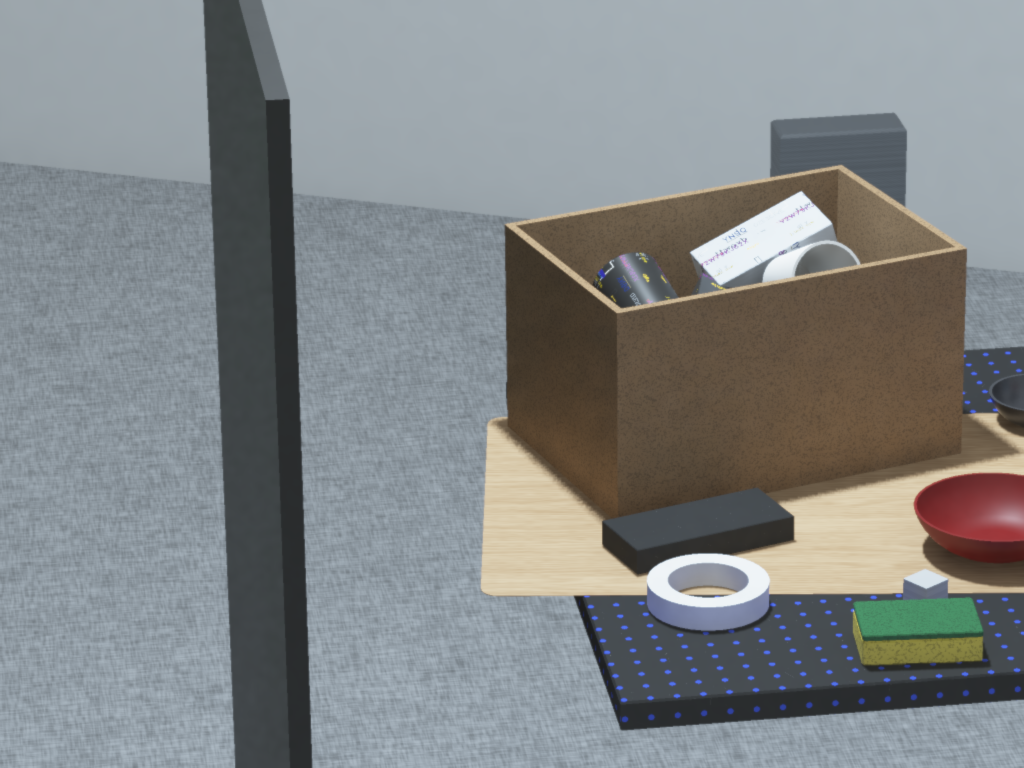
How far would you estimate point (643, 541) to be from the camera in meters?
4.262

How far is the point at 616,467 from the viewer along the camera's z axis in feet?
14.238

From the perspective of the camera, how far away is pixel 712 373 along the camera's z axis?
171.02 inches

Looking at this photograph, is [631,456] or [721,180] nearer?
[631,456]

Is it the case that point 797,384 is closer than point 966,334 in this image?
Yes

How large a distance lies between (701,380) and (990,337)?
2837 millimetres

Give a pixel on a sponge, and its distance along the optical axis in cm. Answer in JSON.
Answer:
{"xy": [917, 631], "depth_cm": 406.9}

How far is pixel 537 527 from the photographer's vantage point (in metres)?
4.355

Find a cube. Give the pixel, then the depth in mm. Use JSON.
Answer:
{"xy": [925, 586], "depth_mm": 4159}

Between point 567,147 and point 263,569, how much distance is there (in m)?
3.449

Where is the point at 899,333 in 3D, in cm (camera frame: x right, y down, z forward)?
(38.0, -5.0, 441.9)

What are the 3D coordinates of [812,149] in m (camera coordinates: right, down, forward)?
(0.386, -0.301, 5.795)

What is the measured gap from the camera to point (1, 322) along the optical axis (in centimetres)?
722.8

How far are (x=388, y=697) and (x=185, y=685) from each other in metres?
0.277

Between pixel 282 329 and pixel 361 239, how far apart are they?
12.236 feet

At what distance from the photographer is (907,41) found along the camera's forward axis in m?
7.280

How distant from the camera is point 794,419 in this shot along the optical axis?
4.403m

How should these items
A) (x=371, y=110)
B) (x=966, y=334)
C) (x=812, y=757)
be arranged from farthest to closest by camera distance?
(x=371, y=110) > (x=966, y=334) > (x=812, y=757)

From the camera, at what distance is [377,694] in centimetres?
601.3
